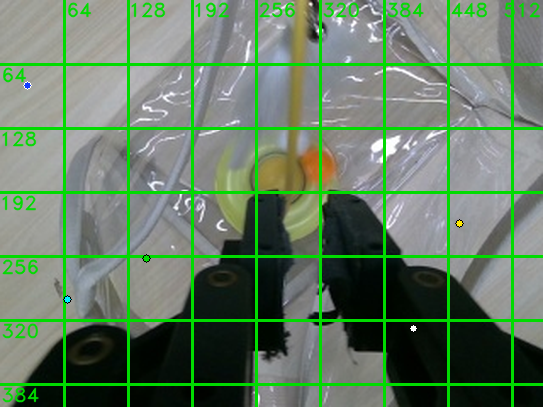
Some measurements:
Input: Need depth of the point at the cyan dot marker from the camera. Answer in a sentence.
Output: The camera is separated from the point at the cyan dot marker by 311 mm.
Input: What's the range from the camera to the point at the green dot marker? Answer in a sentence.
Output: The distance between the lens and the point at the green dot marker is 309 mm.
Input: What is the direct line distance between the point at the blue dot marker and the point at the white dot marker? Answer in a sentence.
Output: The point at the blue dot marker and the point at the white dot marker are 355 mm apart.
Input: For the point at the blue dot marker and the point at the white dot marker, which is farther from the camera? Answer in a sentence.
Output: Of the point at the blue dot marker and the point at the white dot marker, the one farther from the camera is the point at the blue dot marker.
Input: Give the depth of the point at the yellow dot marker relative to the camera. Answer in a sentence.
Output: The distance from the camera to the point at the yellow dot marker is 305 mm.
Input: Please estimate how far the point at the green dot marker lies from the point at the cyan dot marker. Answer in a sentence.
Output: In the real scene, the point at the green dot marker and the point at the cyan dot marker are separated by 77 mm, point to point.
